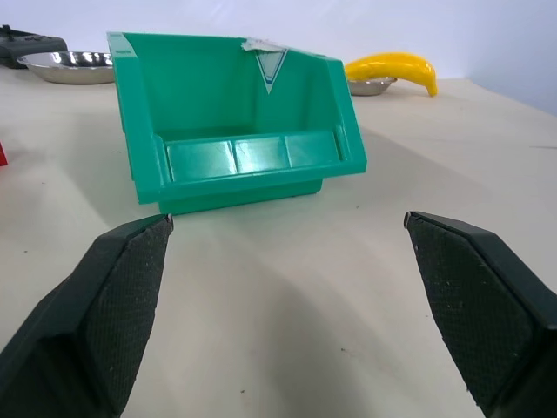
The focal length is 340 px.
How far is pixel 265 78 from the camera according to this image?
280 millimetres

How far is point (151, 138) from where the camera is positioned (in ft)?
0.564

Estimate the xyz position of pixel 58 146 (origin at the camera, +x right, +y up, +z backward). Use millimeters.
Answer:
(-172, 49, -273)

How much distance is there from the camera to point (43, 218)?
19.3 centimetres

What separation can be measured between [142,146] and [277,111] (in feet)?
0.439

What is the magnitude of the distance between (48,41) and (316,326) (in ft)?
1.877

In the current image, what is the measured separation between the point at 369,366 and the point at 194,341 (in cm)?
6.6

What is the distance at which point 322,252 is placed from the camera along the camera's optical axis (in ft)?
0.609

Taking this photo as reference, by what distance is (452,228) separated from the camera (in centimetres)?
8.1

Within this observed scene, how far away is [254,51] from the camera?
0.942 feet

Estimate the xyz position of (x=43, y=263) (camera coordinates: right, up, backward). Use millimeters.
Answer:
(-110, -26, -162)

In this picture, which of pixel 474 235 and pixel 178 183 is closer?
pixel 474 235

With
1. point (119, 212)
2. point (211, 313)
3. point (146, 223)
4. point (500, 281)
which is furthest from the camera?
point (119, 212)

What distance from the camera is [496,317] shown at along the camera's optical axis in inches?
2.54

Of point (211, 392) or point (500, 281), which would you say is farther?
point (211, 392)

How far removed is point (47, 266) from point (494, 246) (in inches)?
6.99

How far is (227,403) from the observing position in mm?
110

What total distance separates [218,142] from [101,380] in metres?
0.138

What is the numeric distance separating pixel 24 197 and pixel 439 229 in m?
0.230

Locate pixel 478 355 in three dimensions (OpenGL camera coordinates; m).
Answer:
(0.042, -0.030, -0.069)

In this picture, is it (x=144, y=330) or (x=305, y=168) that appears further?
(x=305, y=168)

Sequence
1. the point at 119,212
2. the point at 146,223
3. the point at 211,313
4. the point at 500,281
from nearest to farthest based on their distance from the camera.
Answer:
the point at 500,281 → the point at 146,223 → the point at 211,313 → the point at 119,212

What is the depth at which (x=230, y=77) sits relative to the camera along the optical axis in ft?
1.011
